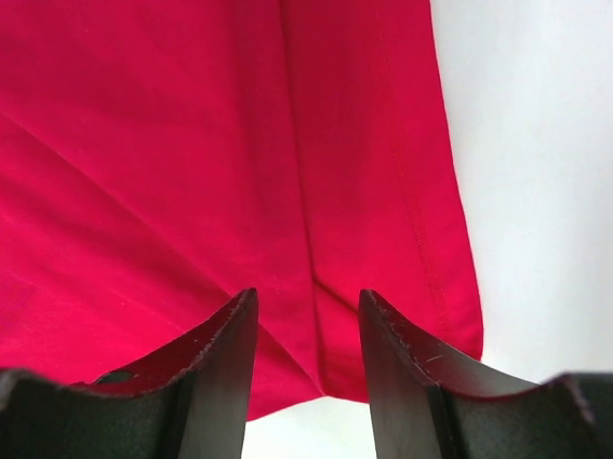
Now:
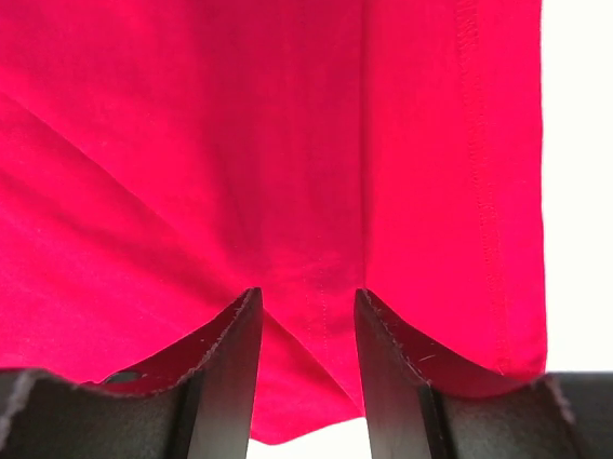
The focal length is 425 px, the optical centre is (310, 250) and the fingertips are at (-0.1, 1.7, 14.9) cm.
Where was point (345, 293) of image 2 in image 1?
[295, 277]
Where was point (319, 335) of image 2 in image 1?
[276, 317]
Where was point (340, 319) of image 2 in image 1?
[291, 301]
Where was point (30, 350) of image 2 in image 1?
[27, 335]
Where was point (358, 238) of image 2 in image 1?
[302, 230]
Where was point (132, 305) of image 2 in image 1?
[115, 293]
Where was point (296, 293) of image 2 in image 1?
[254, 279]
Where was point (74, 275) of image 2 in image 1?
[63, 267]
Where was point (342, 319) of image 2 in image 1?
[293, 300]
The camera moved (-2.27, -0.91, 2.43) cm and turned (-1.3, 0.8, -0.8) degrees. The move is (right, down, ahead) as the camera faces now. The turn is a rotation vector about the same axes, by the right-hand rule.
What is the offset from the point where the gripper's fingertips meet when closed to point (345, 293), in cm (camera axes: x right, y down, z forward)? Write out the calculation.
Match in image 1: (295, 277)
Lens distortion: small
With the camera's turn undone = (295, 277) rotated by (1.3, -0.8, 0.8) degrees = (289, 267)
Disparity in x = 289 - 345 = -56 px
Pixels from centre = 289 - 310 = -21 px
Depth = (focal length * move right - pixels from centre * move ahead) / disparity = (425 * (-2.27) - (-21) * 2.43) / (-56) = (-964.75 - (-51.03)) / (-56) = -913.72 / (-56) = 16.3 cm
Right of the camera = (x - centre x) * depth / focal length = (345 - 310) * 16.3 / 425 = 1.3 cm
Down from the camera = (y - centre y) * depth / focal length = (293 - 250) * 16.3 / 425 = 1.6 cm
Offset = (right, down, depth) - fingertips = (1.3, 1.6, 16.3) - (-0.1, 1.7, 14.9) = (1.4, -0.1, 1.4) cm
Between the fingers? maybe
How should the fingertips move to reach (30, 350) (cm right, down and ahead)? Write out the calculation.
Match in image 1: (27, 335)
Lens distortion: small
With the camera's turn undone = (27, 335) rotated by (1.3, -0.8, 0.8) degrees = (18, 322)
Disparity in y = 322 - 350 = -28 px
Pixels from centre = 322 - 250 = 72 px
Depth = (focal length * move down - pixels from centre * move ahead) / disparity = (425 * (-0.91) - 72 * 2.43) / (-28) = (-386.75 - 174.96) / (-28) = -561.71 / (-28) = 20.1 cm
Right of the camera: about -13.5 cm
Down from the camera: about 4.8 cm
Offset = (right, down, depth) - fingertips = (-13.5, 4.8, 20.1) - (-0.1, 1.7, 14.9) = (-13.4, 3.1, 5.2) cm
Between the fingers? no
